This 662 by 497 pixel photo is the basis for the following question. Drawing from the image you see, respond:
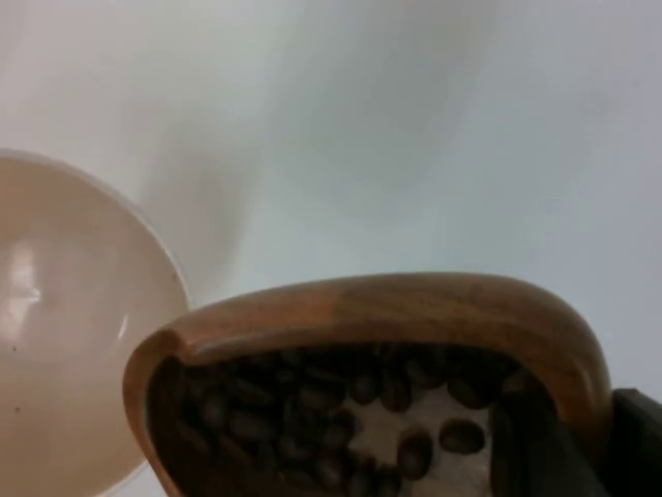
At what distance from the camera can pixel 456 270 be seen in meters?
0.345

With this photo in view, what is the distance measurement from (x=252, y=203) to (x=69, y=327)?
0.117 metres

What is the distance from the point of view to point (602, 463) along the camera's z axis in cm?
11.5

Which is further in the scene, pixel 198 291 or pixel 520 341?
pixel 198 291

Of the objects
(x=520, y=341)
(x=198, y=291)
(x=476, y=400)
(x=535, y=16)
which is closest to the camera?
(x=520, y=341)

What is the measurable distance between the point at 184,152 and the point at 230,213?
0.042 metres

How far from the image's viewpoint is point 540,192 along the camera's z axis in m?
0.337

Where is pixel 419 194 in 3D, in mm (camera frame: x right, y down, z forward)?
(49, -39, 343)

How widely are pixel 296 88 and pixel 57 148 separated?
140 mm

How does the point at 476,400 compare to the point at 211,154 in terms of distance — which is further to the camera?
the point at 211,154

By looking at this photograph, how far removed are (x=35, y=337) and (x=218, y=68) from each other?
0.568ft

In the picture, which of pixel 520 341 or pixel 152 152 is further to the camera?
pixel 152 152

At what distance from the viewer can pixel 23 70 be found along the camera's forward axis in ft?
1.166

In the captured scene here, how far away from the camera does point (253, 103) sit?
0.346 metres

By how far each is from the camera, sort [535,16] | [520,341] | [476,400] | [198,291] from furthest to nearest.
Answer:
[198,291] > [535,16] > [476,400] > [520,341]

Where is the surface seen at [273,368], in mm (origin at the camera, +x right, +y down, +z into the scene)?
(-12, 23, 140)

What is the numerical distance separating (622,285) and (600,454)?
0.250 metres

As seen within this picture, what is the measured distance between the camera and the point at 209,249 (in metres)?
0.359

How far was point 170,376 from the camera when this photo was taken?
0.461ft

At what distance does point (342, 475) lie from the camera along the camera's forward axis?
144mm

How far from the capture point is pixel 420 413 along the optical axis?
0.136m

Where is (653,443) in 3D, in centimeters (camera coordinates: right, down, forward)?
(5.2, 2.9, 10.2)

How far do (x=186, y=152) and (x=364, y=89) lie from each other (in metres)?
0.104
